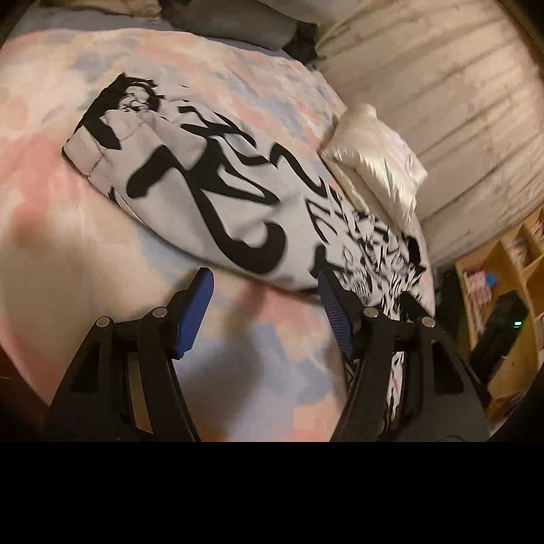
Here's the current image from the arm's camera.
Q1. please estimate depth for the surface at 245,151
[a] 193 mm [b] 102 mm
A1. a

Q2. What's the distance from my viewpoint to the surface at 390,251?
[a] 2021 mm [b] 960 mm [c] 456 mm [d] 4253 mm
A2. c

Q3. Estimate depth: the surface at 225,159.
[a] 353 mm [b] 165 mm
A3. b

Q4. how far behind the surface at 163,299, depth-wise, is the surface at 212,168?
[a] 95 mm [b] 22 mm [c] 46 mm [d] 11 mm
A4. c

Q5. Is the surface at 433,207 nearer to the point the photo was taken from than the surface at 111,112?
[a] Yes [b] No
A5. b

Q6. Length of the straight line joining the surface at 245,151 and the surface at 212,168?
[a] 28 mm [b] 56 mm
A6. b

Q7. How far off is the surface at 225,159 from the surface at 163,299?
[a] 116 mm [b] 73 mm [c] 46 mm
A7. a

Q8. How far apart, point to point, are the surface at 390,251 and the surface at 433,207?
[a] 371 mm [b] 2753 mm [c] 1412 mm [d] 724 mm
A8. c

